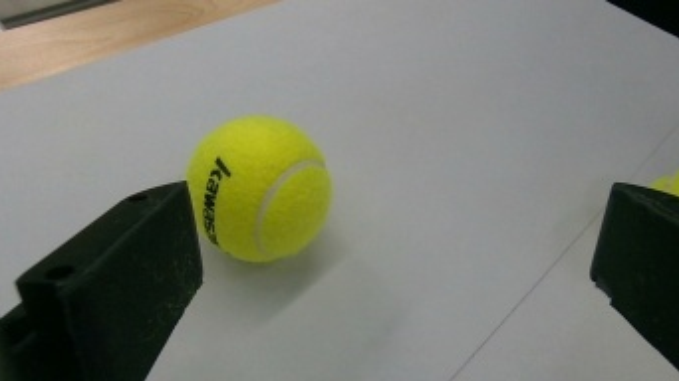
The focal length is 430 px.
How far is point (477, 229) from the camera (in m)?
0.247
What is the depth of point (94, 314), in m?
0.062
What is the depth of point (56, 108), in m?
0.259
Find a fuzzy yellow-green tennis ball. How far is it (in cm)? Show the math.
Location: (259, 183)
Edge pixels: (239, 120), (280, 257)
Size in the image = √((280 − 239)² + (257 − 120)²) = 143 px
Real size ≈ 6.0 cm
Depth = focal length × real size ÷ size in the image = 430 × 6.0 ÷ 143 = 18.0 cm
